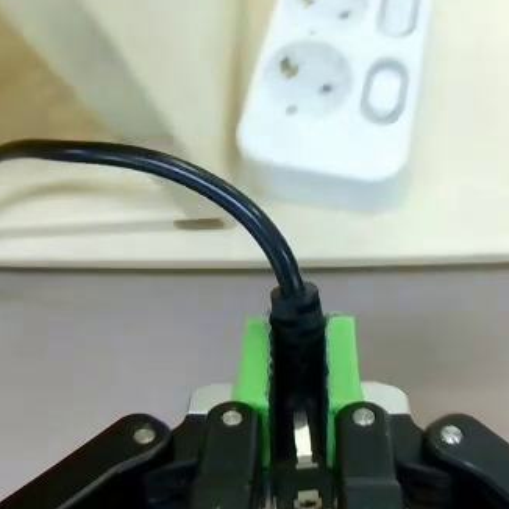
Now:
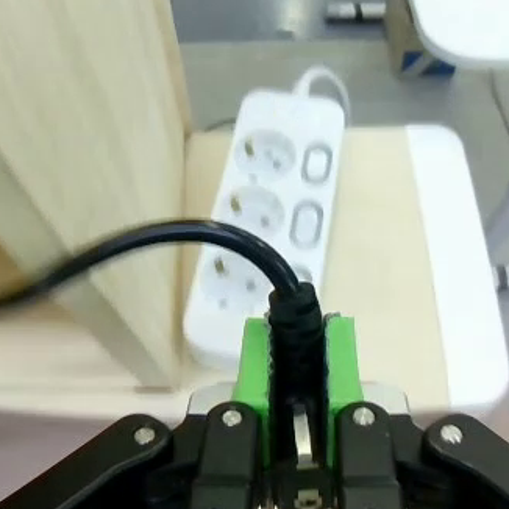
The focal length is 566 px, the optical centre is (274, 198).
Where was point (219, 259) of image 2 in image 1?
[285, 57]
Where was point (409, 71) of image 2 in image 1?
out of view
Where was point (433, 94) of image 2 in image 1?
out of view
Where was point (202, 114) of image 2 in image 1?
out of view
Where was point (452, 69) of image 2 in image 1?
out of view
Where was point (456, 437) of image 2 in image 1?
on the gripper
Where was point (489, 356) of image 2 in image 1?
out of view
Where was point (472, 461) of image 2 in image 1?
on the gripper
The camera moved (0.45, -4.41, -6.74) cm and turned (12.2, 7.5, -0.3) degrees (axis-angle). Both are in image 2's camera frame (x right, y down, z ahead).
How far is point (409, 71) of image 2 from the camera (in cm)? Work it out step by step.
Match in image 1: out of view, so can't triangulate
Depth: about 169.1 cm
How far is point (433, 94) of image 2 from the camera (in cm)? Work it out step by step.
Match in image 1: out of view, so can't triangulate
Depth: about 166.5 cm
